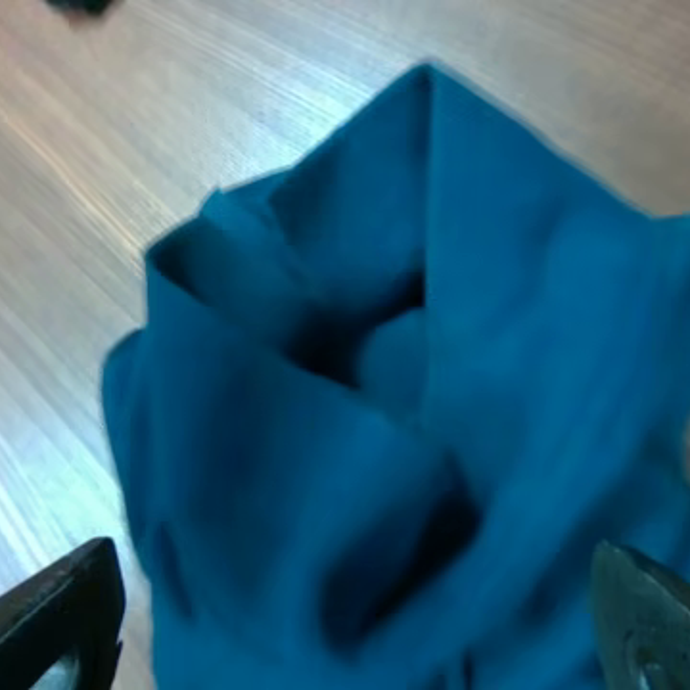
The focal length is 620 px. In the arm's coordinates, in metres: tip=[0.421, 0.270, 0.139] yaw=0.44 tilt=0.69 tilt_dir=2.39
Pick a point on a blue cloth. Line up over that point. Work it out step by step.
Blue cloth: at (403, 384)
Spot straight below the gripper: (465, 525)
Error right in the picture ≈ -0.021 m
Error up in the picture ≈ 0.044 m
Picture right, in the arm's axes = (cos(yaw), sin(yaw)) = (cos(0.44), sin(0.44)) = (0.905, 0.426)
Picture up, in the arm's axes = (-sin(yaw), cos(yaw)) = (-0.426, 0.905)
Move = error right × picture right + error up × picture up = -0.021 × (0.905, 0.426) + 0.044 × (-0.426, 0.905) = (-0.038, 0.031) m
New position = tip + move = (0.421, 0.270) + (-0.038, 0.031) = (0.383, 0.301) m
Distance to move = √((-0.038)² + 0.031²) = 0.049 m
Lined up before moving (within 0.02 m)? 0.049 ≥ 0.02, so no
